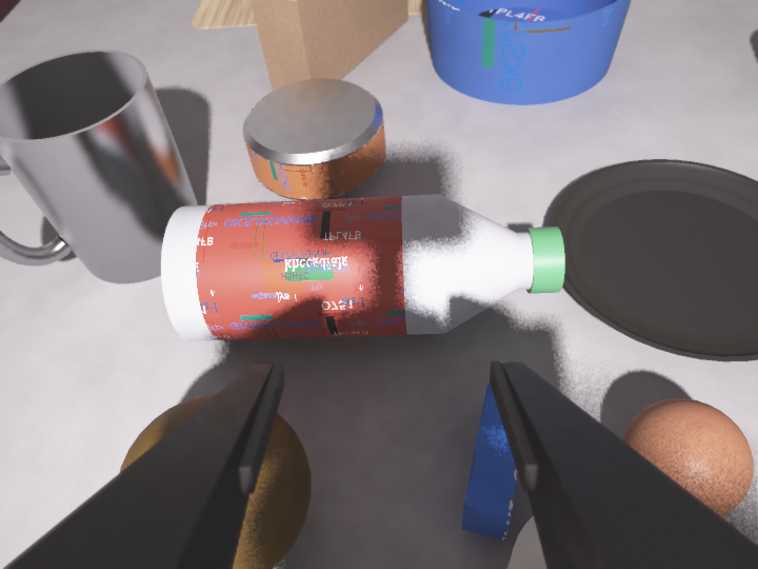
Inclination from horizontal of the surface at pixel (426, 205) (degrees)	11
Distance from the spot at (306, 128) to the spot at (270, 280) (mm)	133
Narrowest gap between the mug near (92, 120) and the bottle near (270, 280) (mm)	21
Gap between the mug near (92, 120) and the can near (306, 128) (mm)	39
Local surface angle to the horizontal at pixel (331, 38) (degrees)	90
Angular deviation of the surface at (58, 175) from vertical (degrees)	0
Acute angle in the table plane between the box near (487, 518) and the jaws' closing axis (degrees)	74
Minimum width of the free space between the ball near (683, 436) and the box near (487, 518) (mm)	36
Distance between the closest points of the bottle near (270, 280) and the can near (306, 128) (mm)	47
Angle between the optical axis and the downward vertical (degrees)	40
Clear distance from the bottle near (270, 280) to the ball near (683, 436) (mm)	61
